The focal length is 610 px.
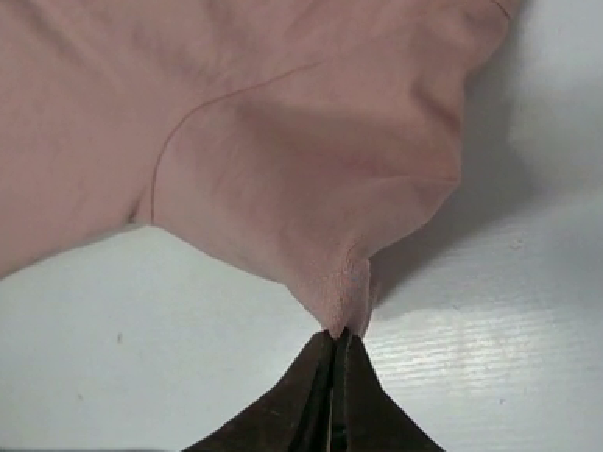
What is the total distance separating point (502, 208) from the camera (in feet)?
0.82

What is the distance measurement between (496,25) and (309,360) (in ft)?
0.58

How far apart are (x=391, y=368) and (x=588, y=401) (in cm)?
8.8

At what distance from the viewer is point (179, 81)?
325mm

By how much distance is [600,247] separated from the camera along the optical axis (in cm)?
23.3

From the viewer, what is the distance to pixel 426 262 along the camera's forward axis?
27.1 cm

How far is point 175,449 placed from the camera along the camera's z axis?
0.36 metres

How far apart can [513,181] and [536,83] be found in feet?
0.13

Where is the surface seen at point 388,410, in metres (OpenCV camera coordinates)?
(0.014, 0.029, 0.094)

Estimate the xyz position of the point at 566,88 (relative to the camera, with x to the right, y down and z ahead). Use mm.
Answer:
(104, -54, 235)

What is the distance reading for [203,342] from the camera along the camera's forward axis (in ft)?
1.11

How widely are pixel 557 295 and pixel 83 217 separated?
0.27m

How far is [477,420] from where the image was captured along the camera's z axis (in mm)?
265

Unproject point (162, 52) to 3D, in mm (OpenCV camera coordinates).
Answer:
(-70, -89, 329)

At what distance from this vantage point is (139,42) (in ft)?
1.10

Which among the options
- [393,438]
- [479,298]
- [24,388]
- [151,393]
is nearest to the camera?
[393,438]

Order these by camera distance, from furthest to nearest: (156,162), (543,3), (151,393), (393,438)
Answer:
(151,393)
(156,162)
(543,3)
(393,438)

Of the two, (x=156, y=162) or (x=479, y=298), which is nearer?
(x=479, y=298)

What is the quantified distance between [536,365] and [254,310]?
0.14 meters

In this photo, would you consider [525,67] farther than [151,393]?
No

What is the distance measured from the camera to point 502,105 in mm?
248

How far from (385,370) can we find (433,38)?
15.0 centimetres

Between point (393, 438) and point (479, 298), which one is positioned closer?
point (393, 438)
